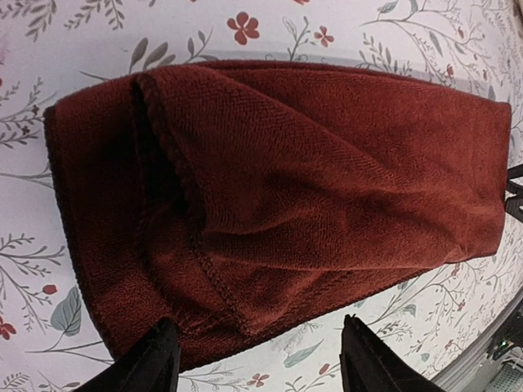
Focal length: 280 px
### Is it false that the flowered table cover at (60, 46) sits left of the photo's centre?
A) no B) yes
A)

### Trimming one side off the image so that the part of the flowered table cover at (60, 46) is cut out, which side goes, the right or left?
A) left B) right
A)

